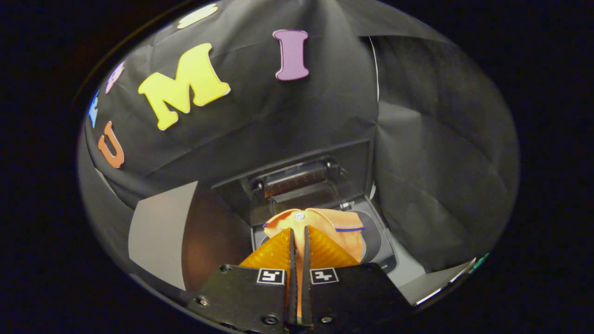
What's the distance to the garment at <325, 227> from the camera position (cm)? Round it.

Approx. 14 cm.

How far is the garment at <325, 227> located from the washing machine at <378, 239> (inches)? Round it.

Approx. 10 in.

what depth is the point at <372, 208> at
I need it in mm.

Approx. 367 mm.

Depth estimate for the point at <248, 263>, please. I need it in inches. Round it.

Approx. 3 in.

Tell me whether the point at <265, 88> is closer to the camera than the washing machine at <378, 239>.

No.

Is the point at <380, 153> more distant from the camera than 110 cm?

No.

